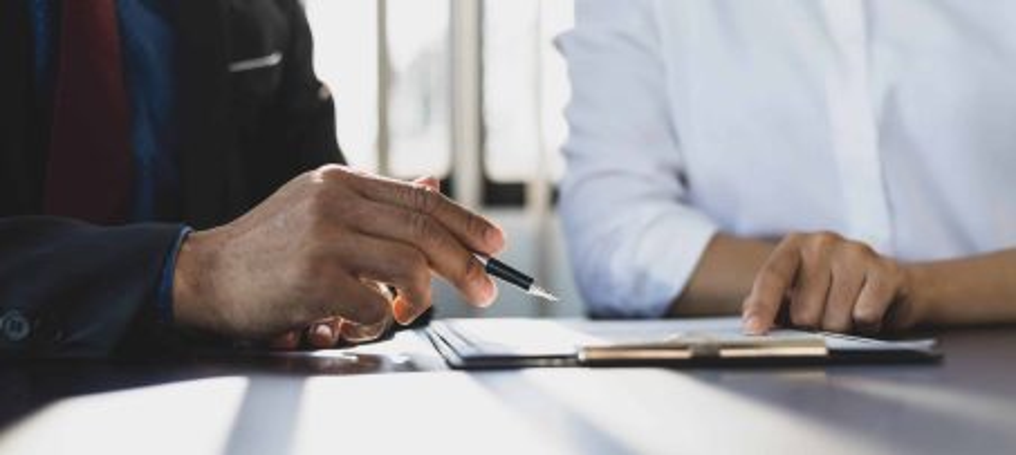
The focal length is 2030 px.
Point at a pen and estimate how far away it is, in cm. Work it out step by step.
Position in the image: (514, 279)
Endpoints: (476, 256), (555, 301)
Size in the image = sqrt((555 - 476)**2 + (301 - 256)**2) = 91 px
Actual size ~ 4.4 cm
Distance from the camera = focal length * actual size / size in the image = 2030 * 4.4 / 91 = 98.2 cm
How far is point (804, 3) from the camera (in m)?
1.400
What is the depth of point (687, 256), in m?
1.293
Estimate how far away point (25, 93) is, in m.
1.194
